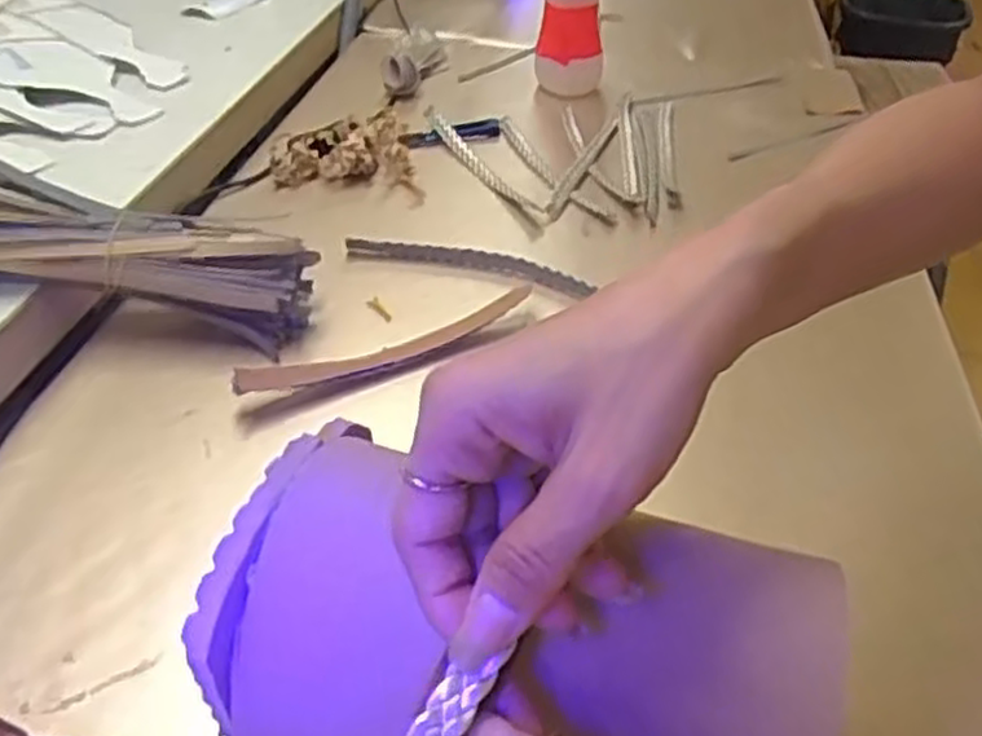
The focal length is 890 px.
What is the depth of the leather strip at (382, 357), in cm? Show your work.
Opposite edges: (231, 388), (522, 303)
True size ≈ 18.1 cm
Size in the image = sqrt((522 - 231)^2 + (388 - 303)^2) = 303 px
Distance from the camera = focal length * true size / size in the image = 890 * 18.1 / 303 = 53.2 cm
